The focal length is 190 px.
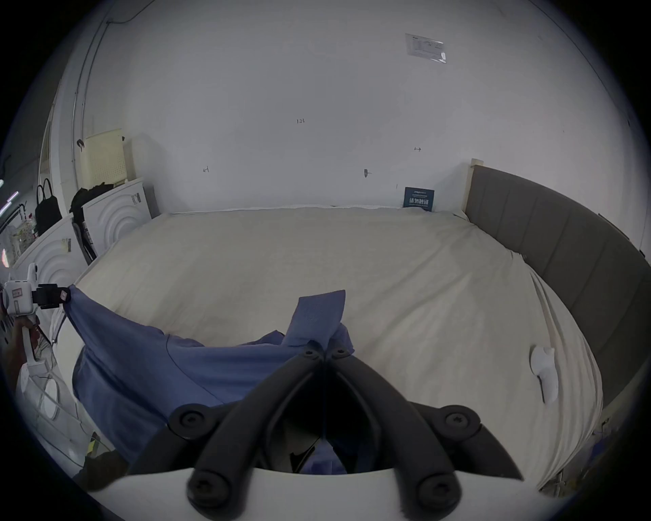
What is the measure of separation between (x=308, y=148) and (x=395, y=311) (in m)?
0.909

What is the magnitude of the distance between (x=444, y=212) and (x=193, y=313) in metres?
1.156

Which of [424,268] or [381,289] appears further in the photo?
[424,268]

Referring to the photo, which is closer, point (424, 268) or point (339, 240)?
point (424, 268)

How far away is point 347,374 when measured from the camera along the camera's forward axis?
0.246 ft

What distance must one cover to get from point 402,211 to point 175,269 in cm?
99.2

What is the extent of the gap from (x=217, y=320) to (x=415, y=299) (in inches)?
16.54

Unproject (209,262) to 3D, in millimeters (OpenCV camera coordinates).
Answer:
(-357, 6, 524)

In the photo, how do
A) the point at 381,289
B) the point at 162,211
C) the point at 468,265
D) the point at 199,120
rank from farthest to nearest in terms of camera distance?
the point at 162,211
the point at 199,120
the point at 468,265
the point at 381,289

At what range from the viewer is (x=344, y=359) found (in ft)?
0.291

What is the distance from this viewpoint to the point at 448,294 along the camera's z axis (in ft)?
1.248

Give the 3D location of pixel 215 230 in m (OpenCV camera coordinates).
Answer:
(-0.480, -0.133, 0.742)

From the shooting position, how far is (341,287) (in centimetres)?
42.7

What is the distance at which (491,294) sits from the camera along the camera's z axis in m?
0.358

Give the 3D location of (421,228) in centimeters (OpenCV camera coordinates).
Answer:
(38.1, -13.0, 70.2)

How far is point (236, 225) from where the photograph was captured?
76.6 centimetres

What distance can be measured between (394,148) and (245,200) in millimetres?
910

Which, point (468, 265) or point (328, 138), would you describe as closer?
point (468, 265)

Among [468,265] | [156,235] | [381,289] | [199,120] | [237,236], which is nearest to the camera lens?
[381,289]

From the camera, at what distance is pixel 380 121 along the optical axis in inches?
30.89

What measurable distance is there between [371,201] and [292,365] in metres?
1.045

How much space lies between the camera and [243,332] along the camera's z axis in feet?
1.072

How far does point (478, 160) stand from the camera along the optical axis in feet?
2.394
